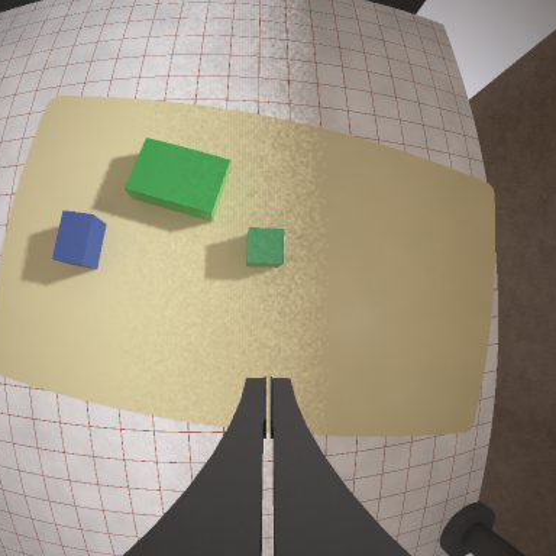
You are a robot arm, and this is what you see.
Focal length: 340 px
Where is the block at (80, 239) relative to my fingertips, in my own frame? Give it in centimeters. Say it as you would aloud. seventeen centimetres to the left, one centimetre up, seventeen centimetres forward
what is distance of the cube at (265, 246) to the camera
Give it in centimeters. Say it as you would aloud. thirty centimetres
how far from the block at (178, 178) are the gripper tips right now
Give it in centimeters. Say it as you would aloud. twenty-four centimetres
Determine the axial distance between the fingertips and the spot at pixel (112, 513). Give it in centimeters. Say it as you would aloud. nine centimetres
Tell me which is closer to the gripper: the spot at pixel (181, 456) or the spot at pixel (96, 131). the spot at pixel (181, 456)
